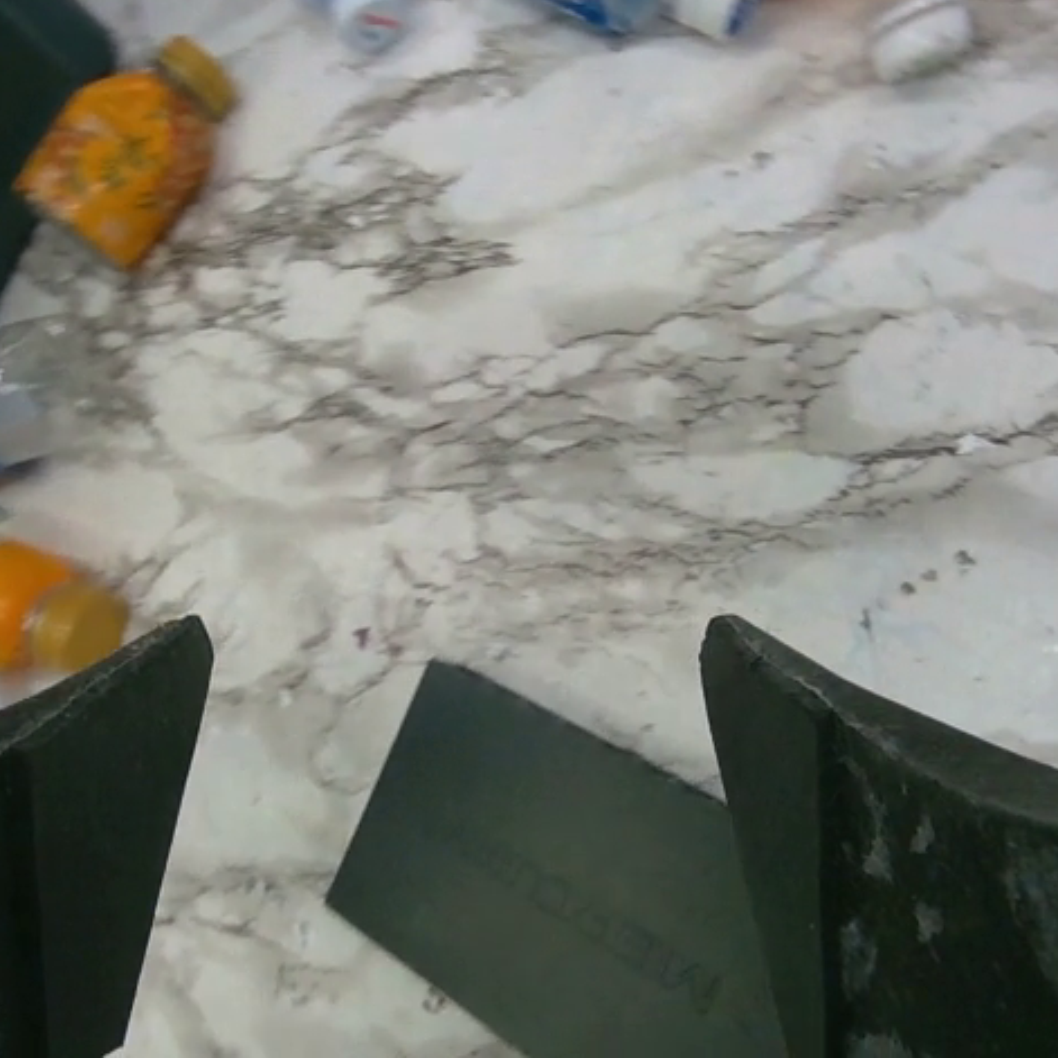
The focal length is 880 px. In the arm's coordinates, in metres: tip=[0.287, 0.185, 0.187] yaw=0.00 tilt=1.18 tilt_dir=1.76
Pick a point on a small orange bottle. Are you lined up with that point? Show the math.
Small orange bottle: at (122, 160)
Spot straight below the gripper: (695, 700)
Error right in the picture ≈ -0.247 m
Error up in the picture ≈ 0.268 m
Picture right, in the arm's axes = (cos(yaw), sin(yaw)) = (cos(0.00), sin(0.00)) = (1.000, 0.000)
Picture up, in the arm's axes = (-sin(yaw), cos(yaw)) = (0.000, 1.000)
Move = error right × picture right + error up × picture up = -0.247 × (1.000, 0.000) + 0.268 × (0.000, 1.000) = (-0.247, 0.268) m
Goal = tip + move = (0.287, 0.185) + (-0.247, 0.268) = (0.040, 0.453) m
Distance to move = √((-0.247)² + 0.268²) = 0.364 m
Lined up (within 0.02 m)? 0.364 ≥ 0.02, so no
